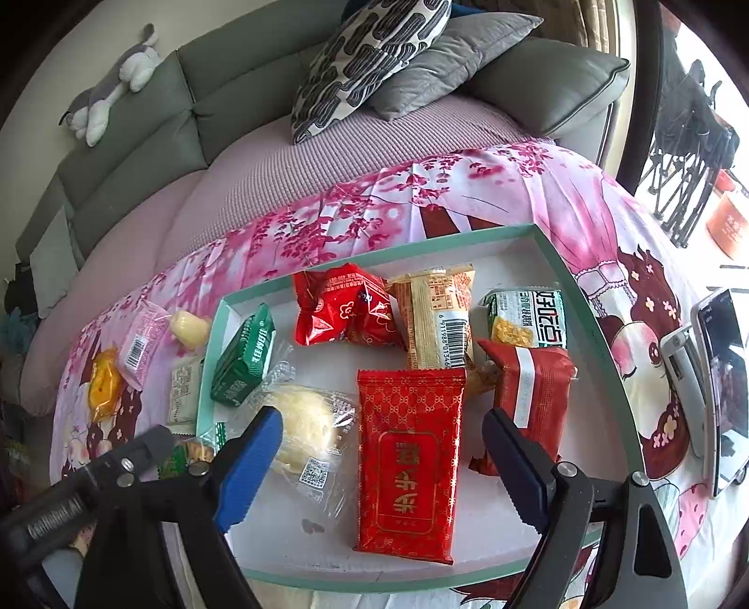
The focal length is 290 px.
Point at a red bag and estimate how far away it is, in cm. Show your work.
Pixel: (344, 309)
Edge pixels: (298, 304), (390, 304)
Apparent span = 390 - 298 = 92 px
True span ≈ 6.3 cm
Distance = focal length * true span / apparent span = 290 * 6.3 / 92 = 19.9 cm
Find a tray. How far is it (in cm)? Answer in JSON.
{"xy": [515, 262], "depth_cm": 22.0}
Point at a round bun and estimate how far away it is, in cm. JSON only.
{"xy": [304, 429], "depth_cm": 15.0}
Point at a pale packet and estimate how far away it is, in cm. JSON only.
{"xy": [183, 389], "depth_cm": 21.3}
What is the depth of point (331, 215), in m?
0.309
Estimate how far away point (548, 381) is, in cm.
12.8
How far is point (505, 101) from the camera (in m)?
0.363
